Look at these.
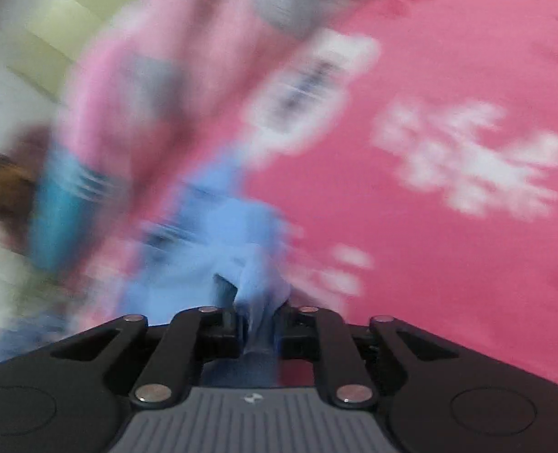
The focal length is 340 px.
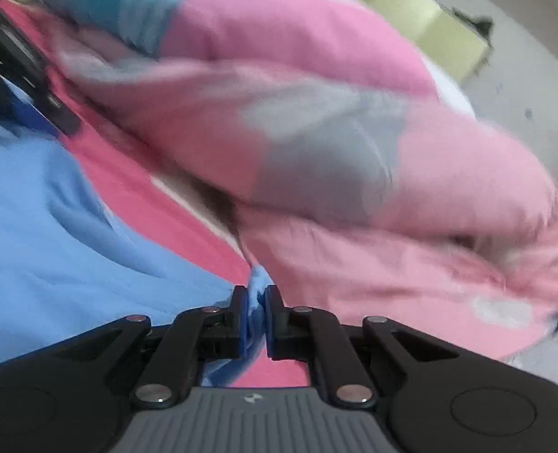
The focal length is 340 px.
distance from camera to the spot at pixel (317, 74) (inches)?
14.7 inches
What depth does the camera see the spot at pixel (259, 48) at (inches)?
13.9 inches
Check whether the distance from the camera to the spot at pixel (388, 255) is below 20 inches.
Yep
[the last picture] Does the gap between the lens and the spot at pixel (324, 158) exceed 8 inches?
Yep
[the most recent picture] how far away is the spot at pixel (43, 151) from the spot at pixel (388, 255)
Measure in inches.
13.2 inches
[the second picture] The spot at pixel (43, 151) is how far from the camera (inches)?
8.9 inches
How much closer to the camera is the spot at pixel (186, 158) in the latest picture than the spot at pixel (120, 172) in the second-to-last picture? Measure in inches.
12.3 inches
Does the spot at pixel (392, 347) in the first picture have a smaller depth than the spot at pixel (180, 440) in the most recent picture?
Nope
